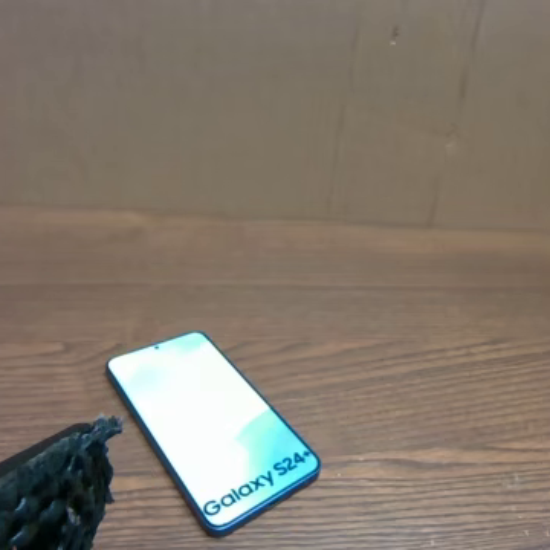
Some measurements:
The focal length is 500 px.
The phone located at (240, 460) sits 11 inches from the camera.
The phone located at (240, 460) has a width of 3 inches.
